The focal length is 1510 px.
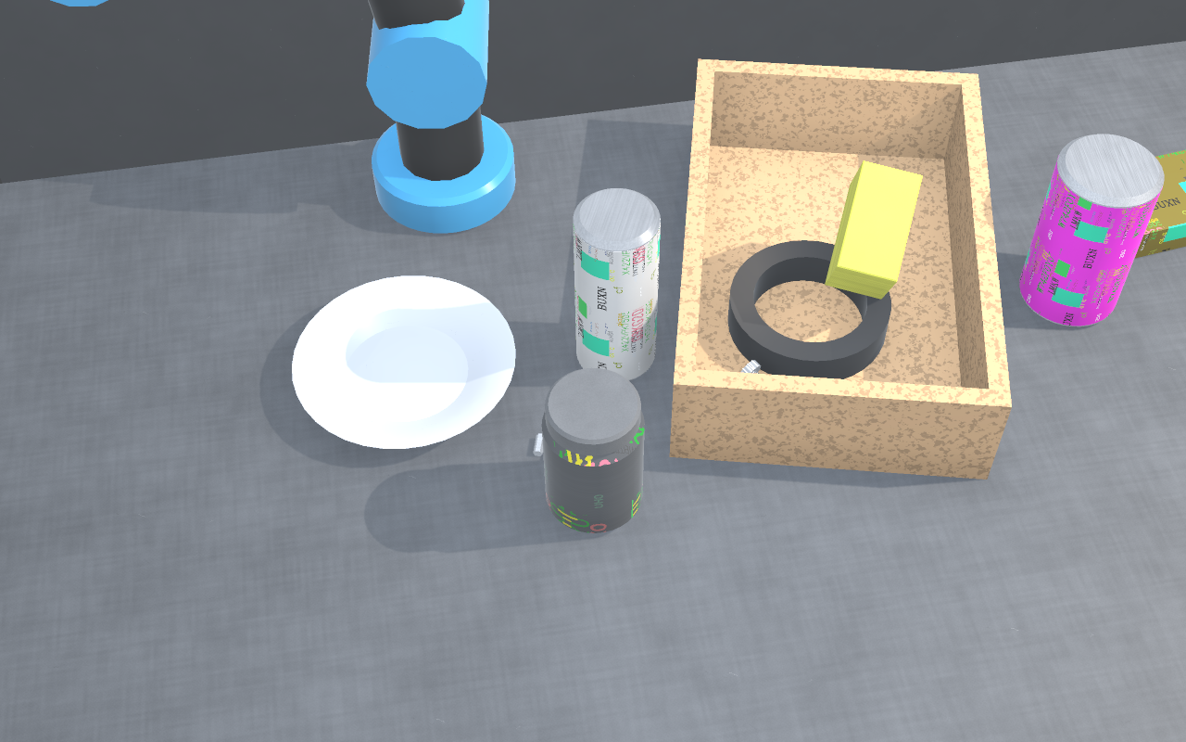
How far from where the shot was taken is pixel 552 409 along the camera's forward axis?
865 millimetres

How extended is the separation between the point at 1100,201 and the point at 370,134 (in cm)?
85.9

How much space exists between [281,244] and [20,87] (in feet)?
1.758

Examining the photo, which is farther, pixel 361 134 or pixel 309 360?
pixel 361 134

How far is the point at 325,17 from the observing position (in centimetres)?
145.7

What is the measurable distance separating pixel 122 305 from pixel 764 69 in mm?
482

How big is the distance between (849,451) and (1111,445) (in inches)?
6.84

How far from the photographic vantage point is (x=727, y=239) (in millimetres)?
1076

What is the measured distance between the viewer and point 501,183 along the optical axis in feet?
3.530

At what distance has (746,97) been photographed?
43.21 inches

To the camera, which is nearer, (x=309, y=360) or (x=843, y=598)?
(x=843, y=598)

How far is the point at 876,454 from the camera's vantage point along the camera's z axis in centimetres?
93.9

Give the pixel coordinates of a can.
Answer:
[616,281]

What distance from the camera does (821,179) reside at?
1113 millimetres

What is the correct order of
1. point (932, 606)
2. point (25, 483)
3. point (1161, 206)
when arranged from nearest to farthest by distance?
1. point (932, 606)
2. point (25, 483)
3. point (1161, 206)

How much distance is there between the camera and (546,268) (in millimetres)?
1064

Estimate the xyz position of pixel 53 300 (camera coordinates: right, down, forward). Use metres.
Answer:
(-0.376, -0.049, 1.049)

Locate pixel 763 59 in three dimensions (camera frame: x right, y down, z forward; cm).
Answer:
(17.9, -32.8, 159.1)

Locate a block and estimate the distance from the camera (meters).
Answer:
(874, 230), 0.953 meters
